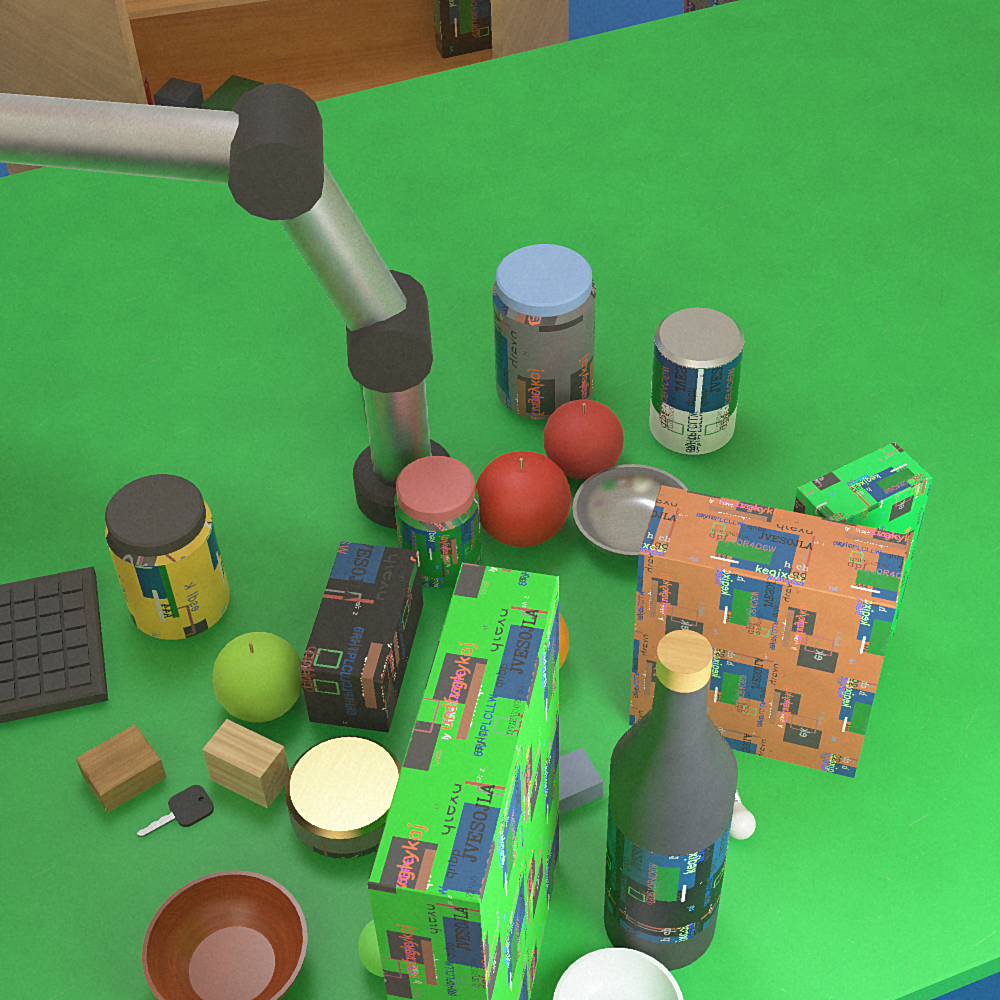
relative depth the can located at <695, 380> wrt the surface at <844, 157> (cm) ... -35.2
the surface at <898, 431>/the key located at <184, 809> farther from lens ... surface at <898, 431>
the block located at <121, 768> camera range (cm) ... 115.9
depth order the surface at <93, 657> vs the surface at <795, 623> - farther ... surface at <93, 657>
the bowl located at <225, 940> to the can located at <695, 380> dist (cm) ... 57.3
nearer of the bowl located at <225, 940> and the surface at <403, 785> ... surface at <403, 785>
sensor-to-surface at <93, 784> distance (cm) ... 115.2
